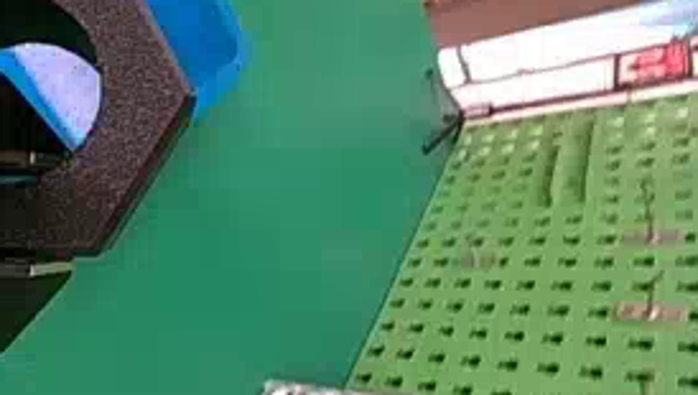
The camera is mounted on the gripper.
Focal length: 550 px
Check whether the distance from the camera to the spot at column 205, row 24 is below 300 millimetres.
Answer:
no
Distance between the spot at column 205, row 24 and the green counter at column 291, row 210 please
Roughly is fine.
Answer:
297 millimetres
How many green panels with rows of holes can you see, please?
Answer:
Just one.
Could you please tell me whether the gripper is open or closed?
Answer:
It isn't clear from this view whether the gripper is open or closed.
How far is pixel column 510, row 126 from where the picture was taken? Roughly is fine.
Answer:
1242 millimetres
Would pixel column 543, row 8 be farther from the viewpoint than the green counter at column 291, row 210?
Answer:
yes
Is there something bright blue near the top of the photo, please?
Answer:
Yes, there is.
